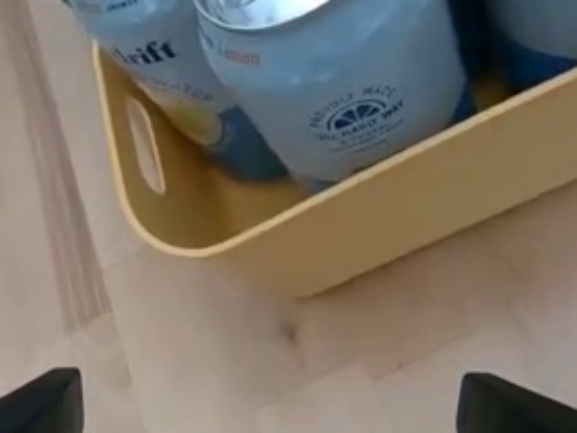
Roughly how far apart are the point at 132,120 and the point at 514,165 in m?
0.135

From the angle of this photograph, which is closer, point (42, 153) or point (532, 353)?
point (532, 353)

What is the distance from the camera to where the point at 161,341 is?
0.284 meters

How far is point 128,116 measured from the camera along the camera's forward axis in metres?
0.251

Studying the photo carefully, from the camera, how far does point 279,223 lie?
0.627 ft

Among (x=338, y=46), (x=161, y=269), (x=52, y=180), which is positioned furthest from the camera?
(x=52, y=180)

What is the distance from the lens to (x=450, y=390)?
9.15 inches

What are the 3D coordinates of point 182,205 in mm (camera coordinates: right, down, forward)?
(-41, -4, 252)

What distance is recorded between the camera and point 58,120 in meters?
0.377

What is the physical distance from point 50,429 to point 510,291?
0.626ft

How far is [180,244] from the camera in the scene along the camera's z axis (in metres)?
0.222

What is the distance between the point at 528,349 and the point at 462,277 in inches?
1.35

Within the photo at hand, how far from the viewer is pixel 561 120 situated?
0.193 meters

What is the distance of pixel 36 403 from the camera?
84mm

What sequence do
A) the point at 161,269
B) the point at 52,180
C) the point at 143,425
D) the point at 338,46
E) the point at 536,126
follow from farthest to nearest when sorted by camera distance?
the point at 52,180
the point at 161,269
the point at 143,425
the point at 536,126
the point at 338,46

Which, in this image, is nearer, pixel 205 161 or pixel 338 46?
pixel 338 46

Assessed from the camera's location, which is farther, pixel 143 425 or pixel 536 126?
pixel 143 425

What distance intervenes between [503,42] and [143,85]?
0.388 ft

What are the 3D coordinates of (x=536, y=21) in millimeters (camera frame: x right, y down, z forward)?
(67, -53, 196)

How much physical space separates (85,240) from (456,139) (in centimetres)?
20.7

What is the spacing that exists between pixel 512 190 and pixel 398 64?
75mm

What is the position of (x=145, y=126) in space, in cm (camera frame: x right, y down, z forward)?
(-5.6, -3.5, 25.9)

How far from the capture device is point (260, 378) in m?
0.260
